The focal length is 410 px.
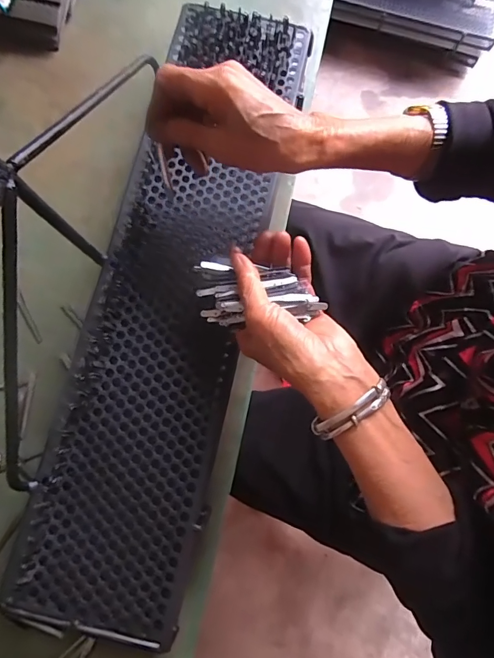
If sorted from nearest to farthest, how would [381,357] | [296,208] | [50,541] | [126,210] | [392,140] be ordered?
[392,140], [50,541], [126,210], [381,357], [296,208]

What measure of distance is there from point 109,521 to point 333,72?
50.90 inches

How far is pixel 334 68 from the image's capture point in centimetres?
117.4

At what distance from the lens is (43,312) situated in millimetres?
454

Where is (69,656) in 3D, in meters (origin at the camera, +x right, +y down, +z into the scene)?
(-0.166, 0.305, 0.400)

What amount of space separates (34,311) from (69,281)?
0.051 m

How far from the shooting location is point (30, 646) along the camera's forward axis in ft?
1.301

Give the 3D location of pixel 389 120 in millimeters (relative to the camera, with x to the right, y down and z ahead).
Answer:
(118, -173, 325)

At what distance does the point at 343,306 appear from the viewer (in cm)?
51.7

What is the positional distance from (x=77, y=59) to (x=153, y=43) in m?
0.100

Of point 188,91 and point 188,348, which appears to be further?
point 188,348

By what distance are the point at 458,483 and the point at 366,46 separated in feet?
4.195

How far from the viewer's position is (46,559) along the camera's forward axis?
0.356m

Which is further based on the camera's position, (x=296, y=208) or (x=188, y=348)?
(x=296, y=208)

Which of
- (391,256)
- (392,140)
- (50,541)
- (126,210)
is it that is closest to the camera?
(392,140)

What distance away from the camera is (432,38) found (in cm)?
110.5

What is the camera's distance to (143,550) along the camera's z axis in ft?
1.167

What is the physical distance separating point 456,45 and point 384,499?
1.331 meters

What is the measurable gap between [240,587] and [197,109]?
1.007 meters

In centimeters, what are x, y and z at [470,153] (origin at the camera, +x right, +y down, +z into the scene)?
(19.7, -15.6, 34.7)

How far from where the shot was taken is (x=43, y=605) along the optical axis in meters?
0.349

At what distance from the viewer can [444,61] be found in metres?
1.139

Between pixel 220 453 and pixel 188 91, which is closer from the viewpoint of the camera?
pixel 188 91
